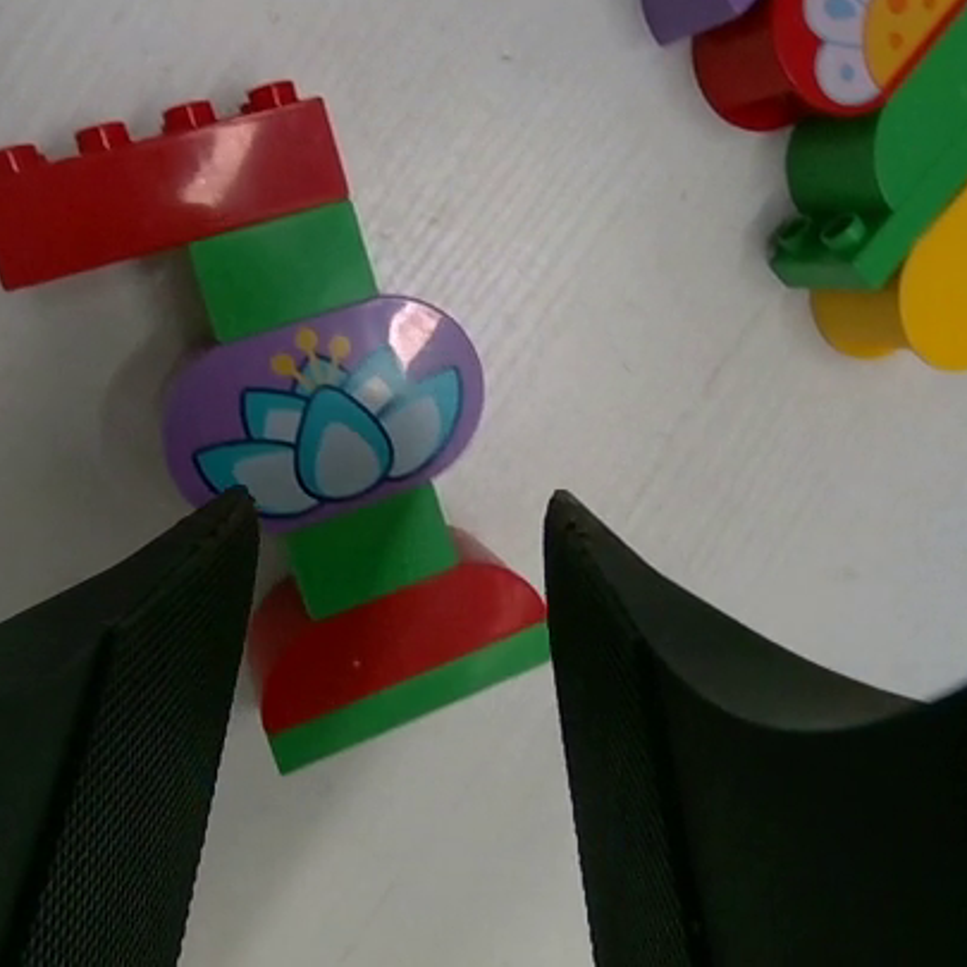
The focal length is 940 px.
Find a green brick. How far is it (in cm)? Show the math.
Pixel: (278, 273)
Edges: (202, 295), (364, 245)
Size in pixels = sqrt((364 - 202)**2 + (295 - 245)**2) = 170 px
Actual size ~ 3.2 cm
Distance = focal length * actual size / size in pixels = 940 * 3.2 / 170 = 17.7 cm
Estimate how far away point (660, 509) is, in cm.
24.1
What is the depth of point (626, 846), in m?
0.084
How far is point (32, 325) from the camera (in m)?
0.192
